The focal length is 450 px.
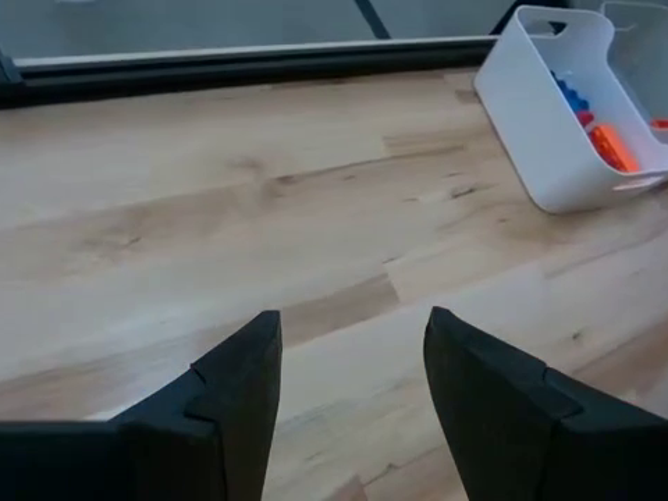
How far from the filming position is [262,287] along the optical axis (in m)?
0.317

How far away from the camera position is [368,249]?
14.20 inches

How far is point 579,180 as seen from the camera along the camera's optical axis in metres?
0.400

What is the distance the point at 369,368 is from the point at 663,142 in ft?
1.252

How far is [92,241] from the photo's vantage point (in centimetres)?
29.0

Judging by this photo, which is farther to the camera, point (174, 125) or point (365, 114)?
point (365, 114)

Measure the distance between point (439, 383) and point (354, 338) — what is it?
0.231m

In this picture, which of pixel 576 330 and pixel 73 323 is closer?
pixel 73 323

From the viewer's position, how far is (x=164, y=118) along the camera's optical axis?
13.71 inches

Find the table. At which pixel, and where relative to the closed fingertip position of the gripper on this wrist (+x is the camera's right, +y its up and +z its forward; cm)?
(338, 363), offset (-0.1, -5.9, 20.3)

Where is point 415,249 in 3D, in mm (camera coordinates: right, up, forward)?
(66, 0, 377)

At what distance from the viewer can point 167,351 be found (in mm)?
277

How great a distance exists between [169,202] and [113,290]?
0.075m

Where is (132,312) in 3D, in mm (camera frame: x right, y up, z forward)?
(-129, -40, 280)

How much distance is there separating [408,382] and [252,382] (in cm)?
27.0

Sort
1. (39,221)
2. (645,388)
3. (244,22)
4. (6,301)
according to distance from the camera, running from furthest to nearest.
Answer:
(244,22) → (645,388) → (39,221) → (6,301)

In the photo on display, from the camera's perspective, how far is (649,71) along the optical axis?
0.582 meters

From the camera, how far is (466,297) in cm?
37.4
